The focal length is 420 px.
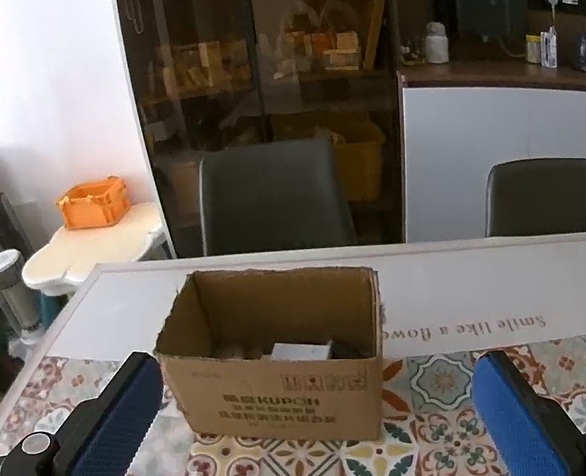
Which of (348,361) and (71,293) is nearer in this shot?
(348,361)

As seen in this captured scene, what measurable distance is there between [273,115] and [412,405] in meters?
1.057

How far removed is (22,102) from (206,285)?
5.898 ft

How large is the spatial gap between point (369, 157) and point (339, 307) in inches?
36.89

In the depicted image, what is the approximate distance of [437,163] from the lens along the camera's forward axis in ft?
3.812

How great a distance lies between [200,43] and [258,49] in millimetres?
189

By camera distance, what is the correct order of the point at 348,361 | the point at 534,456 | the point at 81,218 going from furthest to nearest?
the point at 81,218, the point at 348,361, the point at 534,456

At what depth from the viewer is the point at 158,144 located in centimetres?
137.4

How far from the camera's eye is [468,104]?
1063mm

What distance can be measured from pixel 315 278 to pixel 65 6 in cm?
174.3

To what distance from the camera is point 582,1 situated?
1.143 metres

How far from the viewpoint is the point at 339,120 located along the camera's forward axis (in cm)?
132.1

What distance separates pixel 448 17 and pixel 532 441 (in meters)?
1.551

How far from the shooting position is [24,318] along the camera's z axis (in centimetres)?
156.0

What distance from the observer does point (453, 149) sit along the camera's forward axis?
3.712 feet

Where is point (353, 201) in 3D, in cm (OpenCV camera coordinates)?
(21.2, -12.9, 145.6)

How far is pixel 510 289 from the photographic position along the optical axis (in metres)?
0.638

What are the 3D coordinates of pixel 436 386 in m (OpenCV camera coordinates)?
(0.185, 0.194, 0.500)

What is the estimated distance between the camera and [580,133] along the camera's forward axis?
3.391 ft

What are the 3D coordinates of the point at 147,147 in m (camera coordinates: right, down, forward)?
(-0.501, -0.310, 1.348)

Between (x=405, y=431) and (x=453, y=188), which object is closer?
(x=405, y=431)

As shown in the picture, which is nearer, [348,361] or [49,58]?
[348,361]

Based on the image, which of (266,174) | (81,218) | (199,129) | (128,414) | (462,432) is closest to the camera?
(128,414)
